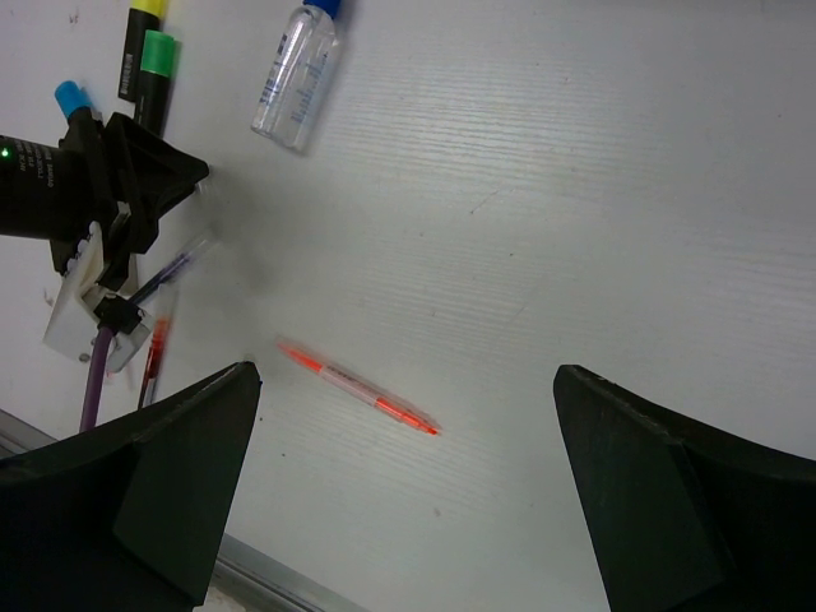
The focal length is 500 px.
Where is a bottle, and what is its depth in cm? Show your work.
Position in the image: (293, 94)
Opposite edges: (276, 61), (329, 79)
Size in pixels = √((329 - 276)² + (79 - 61)²) = 56 px
Physical size ≈ 3.7 cm
Depth = focal length × physical size / size in pixels = 500 × 3.7 / 56 = 33.0 cm
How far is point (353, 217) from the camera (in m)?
0.35
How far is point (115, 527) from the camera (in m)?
0.08
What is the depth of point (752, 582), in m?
0.07
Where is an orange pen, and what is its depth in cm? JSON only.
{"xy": [329, 372], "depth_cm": 35.5}
